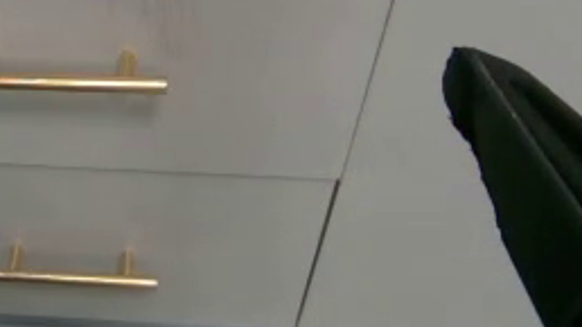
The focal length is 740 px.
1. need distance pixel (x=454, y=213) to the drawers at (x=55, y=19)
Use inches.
~14.8in
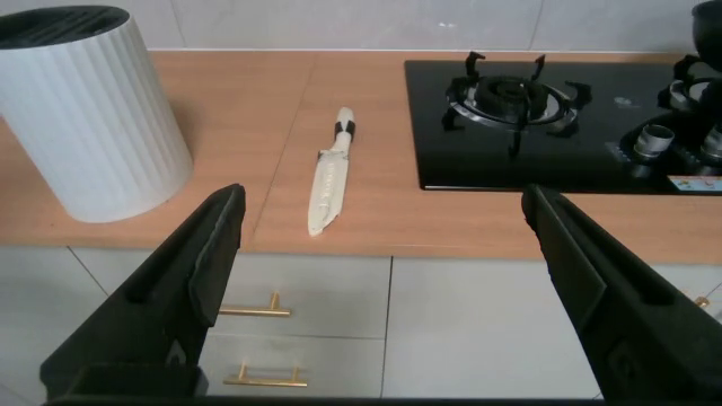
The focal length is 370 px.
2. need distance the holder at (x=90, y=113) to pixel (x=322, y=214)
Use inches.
~9.8in
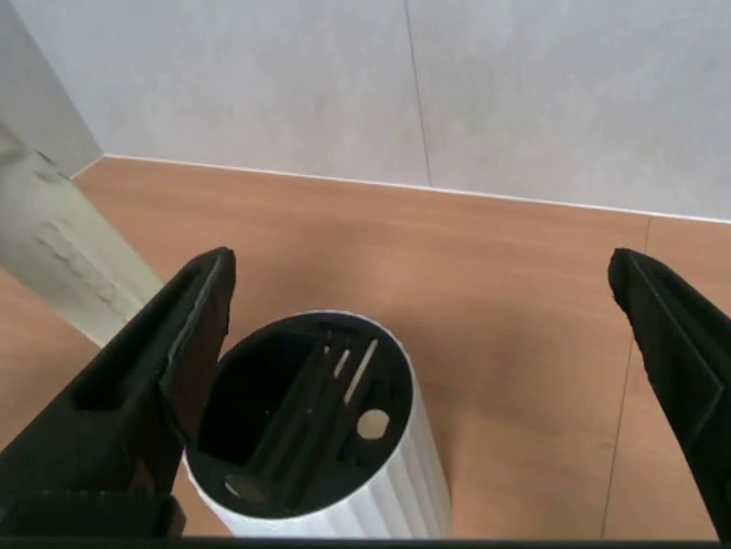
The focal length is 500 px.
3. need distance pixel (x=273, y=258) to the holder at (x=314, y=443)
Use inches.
~20.4in
